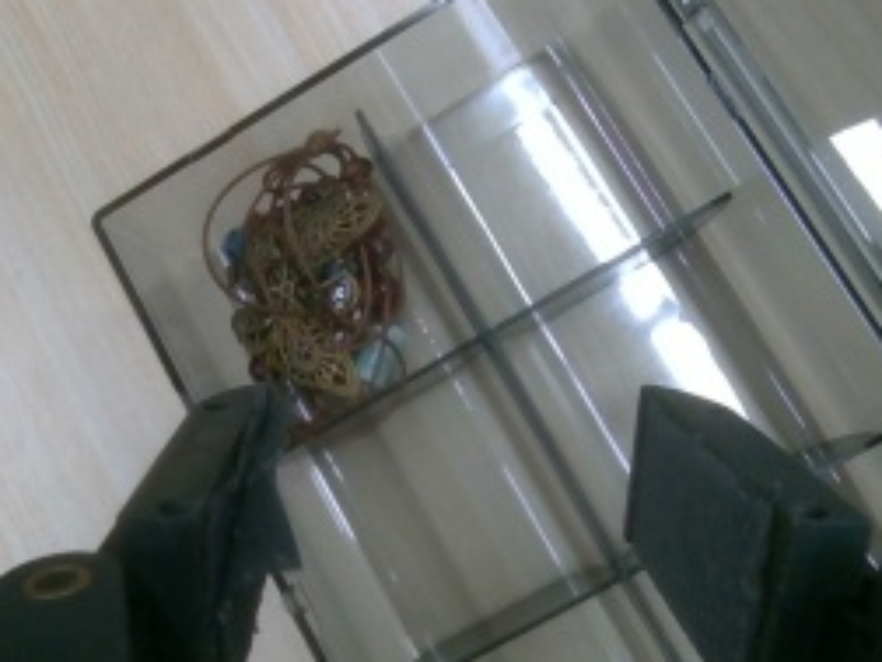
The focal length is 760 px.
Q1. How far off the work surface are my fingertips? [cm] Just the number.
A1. 8.0

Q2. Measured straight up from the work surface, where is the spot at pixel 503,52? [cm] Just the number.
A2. 0.0

